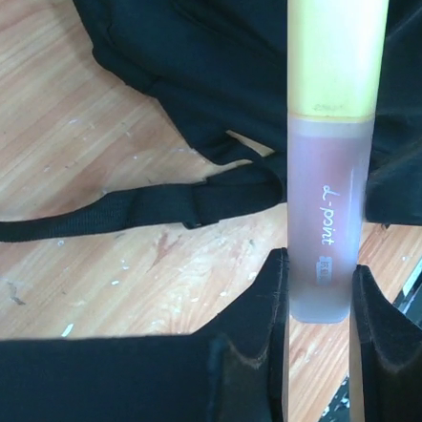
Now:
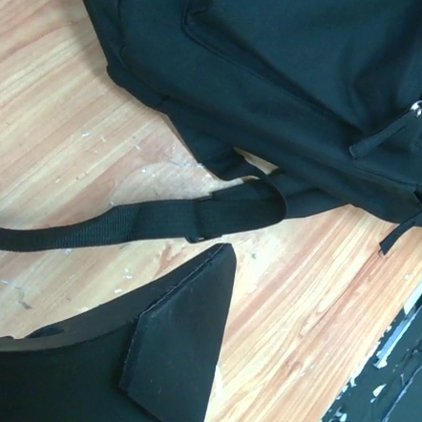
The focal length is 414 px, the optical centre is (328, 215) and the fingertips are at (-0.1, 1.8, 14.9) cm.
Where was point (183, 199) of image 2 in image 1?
[178, 184]
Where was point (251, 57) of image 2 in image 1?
[243, 32]
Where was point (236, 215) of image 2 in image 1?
[233, 200]
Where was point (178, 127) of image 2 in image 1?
[168, 111]
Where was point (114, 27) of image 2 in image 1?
[99, 3]
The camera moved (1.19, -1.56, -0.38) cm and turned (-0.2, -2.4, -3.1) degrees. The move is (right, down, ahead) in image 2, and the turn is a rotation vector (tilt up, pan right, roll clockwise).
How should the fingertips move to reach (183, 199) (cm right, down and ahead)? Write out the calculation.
Match in image 1: (178, 184)
Lens distortion: small
Without the rotation = (178, 184) rotated by (0.2, 2.4, 3.1) degrees = (199, 175)
Disparity in y = 175 - 199 = -24 px
Pixels from centre = 175 - 215 = -40 px
Depth = (focal length * move down - pixels from centre * move ahead) / disparity = (414 * (-1.56) - (-40) * (-0.38)) / (-24) = (-645.84 - 15.2) / (-24) = -661.04 / (-24) = 27.5 cm
Right of the camera = (x - centre x) * depth / focal length = (183 - 328) * 27.5 / 414 = -9.6 cm
Down from the camera = (y - centre y) * depth / focal length = (199 - 215) * 27.5 / 414 = -1.1 cm
From the fingertips = (right, down, depth) - fingertips = (-9.6, -1.1, 27.5) - (-0.1, 1.8, 14.9) = (-9.5, -2.9, 12.6) cm
Is that point where the fingertips would close? no
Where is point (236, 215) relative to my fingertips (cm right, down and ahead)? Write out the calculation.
Match in image 1: (233, 200)
Lens distortion: small
Without the rotation = (233, 200) rotated by (0.2, 2.4, 3.1) degrees = (252, 194)
Disparity in y = 194 - 215 = -21 px
Pixels from centre = 194 - 215 = -21 px
Depth = (focal length * move down - pixels from centre * move ahead) / disparity = (414 * (-1.56) - (-21) * (-0.38)) / (-21) = (-645.84 - 7.98) / (-21) = -653.82 / (-21) = 31.1 cm
Right of the camera = (x - centre x) * depth / focal length = (236 - 328) * 31.1 / 414 = -6.9 cm
Down from the camera = (y - centre y) * depth / focal length = (215 - 215) * 31.1 / 414 = 0.0 cm
From the fingertips = (right, down, depth) - fingertips = (-6.9, 0.0, 31.1) - (-0.1, 1.8, 14.9) = (-6.8, -1.8, 16.2) cm
Is that point where the fingertips would close? no
